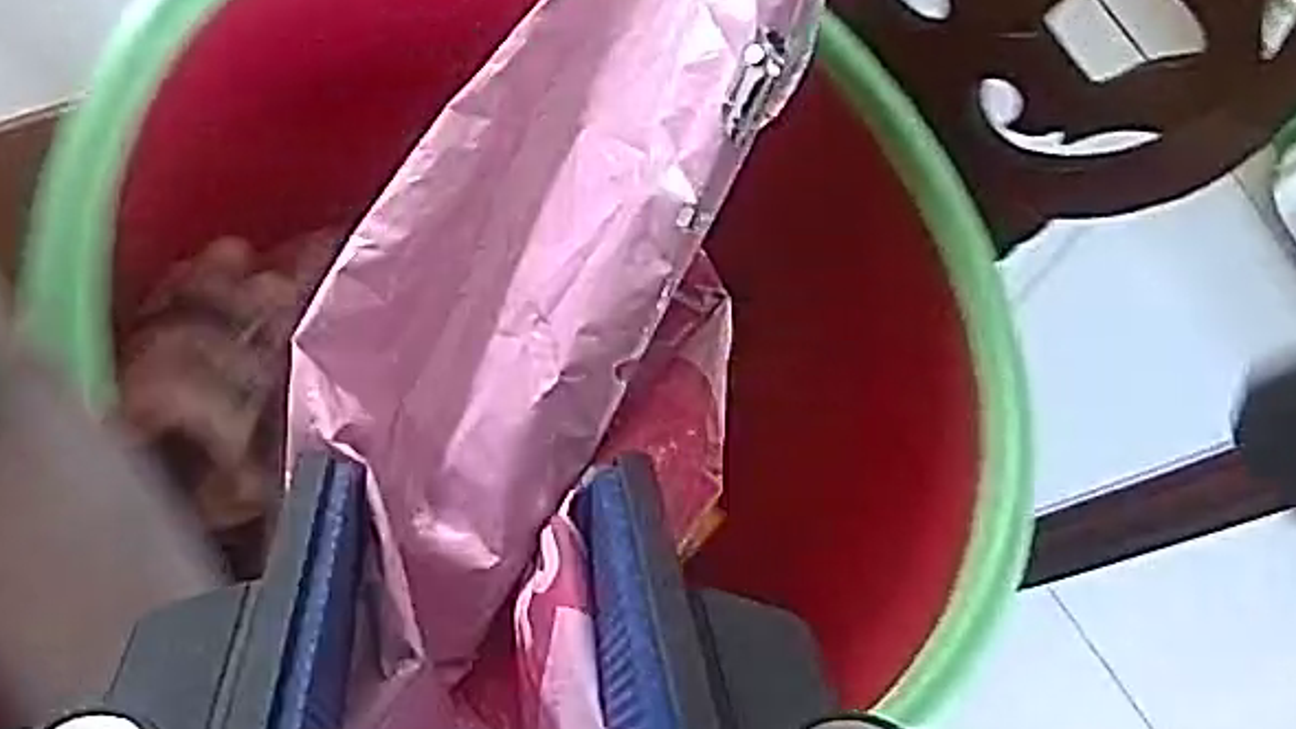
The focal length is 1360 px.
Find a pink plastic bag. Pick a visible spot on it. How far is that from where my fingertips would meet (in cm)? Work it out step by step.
Where the fingertips would meet: at (470, 521), depth: about 13.1 cm
Pink plastic bag: at (585, 229), depth: about 12.2 cm
Ahead = object depth - fingertip depth = 12.2 - 13.1 = -0.9 cm
Right of the fingertips: about 1.0 cm
Down from the fingertips: about -2.9 cm
Distance = sqrt(ahead^2 + right^2 + down^2) = sqrt((-0.9)^2 + 1.0^2 + (-2.9)^2) = 3.2 cm
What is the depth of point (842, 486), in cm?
38.2
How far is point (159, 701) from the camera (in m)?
0.09
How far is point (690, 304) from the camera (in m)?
0.13
